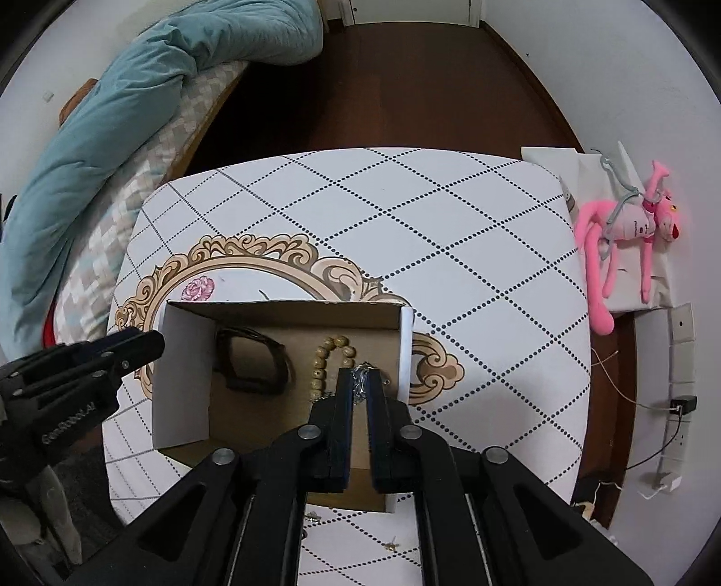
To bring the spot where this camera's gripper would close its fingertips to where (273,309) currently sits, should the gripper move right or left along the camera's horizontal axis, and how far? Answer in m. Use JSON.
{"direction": "left", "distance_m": 0.056}

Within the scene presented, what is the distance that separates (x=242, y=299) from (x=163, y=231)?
0.17m

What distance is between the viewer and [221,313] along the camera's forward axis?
0.639 ft

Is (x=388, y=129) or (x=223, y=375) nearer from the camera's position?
(x=223, y=375)

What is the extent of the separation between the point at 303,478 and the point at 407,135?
97.8cm

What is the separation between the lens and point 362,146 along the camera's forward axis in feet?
2.65

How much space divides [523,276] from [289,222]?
0.721 ft

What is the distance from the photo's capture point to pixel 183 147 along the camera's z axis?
391 millimetres

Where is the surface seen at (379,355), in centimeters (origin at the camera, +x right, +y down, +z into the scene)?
(1.6, 3.7, 21.0)

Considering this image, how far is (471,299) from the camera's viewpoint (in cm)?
21.2

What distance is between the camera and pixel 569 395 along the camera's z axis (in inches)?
7.00

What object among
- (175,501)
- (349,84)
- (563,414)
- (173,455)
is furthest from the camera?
(349,84)

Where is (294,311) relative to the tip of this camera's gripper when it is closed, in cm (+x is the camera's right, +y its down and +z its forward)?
(-4.3, -3.3, 5.0)

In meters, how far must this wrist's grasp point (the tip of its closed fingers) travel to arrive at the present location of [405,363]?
0.03

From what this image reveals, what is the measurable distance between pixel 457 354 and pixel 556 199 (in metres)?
0.20

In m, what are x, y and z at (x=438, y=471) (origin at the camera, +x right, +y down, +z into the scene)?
(0.020, 0.041, 0.058)

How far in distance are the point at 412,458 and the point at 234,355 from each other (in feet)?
0.66

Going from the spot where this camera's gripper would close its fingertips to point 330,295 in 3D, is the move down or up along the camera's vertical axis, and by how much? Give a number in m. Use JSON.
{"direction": "up", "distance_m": 0.045}

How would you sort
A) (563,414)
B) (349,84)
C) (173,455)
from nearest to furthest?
(173,455)
(563,414)
(349,84)

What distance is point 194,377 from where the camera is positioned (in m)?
0.20

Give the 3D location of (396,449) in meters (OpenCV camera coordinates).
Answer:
(0.011, 0.041, 0.072)

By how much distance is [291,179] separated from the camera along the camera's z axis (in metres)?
0.27

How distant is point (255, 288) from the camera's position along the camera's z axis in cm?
24.3

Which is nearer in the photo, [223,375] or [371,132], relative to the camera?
[223,375]

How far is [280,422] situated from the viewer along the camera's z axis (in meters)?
0.21

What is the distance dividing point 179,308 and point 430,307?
0.657ft

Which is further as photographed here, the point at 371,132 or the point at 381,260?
the point at 371,132
